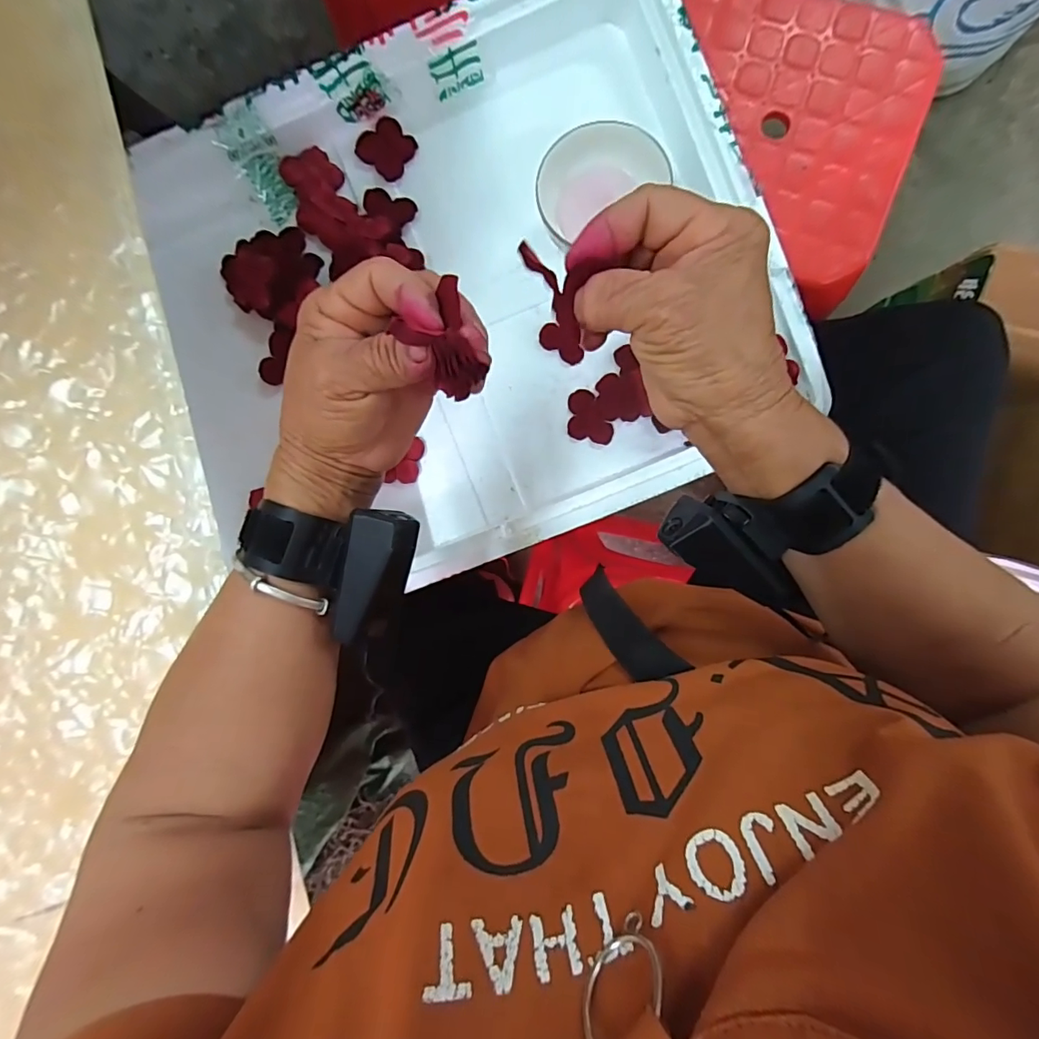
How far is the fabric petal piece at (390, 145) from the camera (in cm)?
47.4
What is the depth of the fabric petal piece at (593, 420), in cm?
47.8
